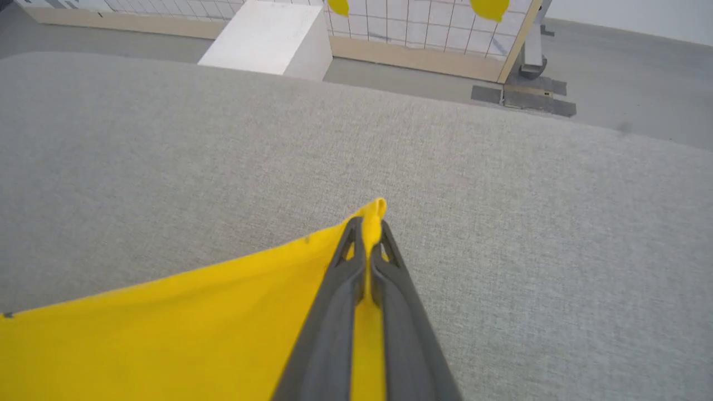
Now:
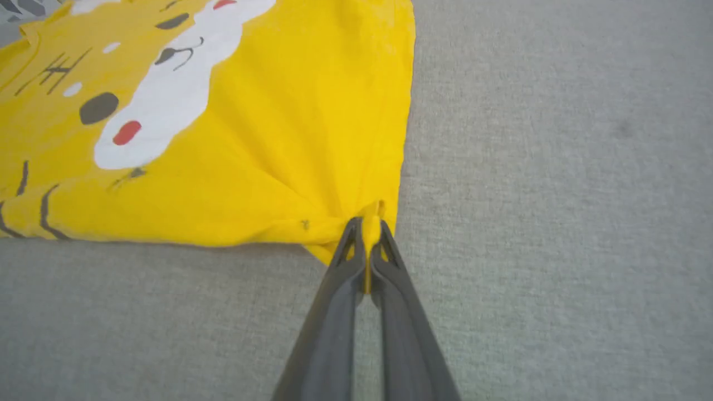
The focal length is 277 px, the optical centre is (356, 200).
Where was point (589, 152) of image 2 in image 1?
out of view
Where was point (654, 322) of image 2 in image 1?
out of view
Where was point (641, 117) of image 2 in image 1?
out of view
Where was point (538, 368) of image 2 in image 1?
out of view
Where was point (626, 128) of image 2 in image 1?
out of view
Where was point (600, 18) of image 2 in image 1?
out of view
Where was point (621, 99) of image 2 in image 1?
out of view
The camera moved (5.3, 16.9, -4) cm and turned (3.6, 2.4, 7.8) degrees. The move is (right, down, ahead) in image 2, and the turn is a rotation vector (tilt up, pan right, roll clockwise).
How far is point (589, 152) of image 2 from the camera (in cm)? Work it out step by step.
Match in image 1: out of view, so can't triangulate
Depth ≈ 14.9 cm
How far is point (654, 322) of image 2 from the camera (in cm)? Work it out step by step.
Match in image 1: out of view, so can't triangulate
Depth ≈ 11.4 cm
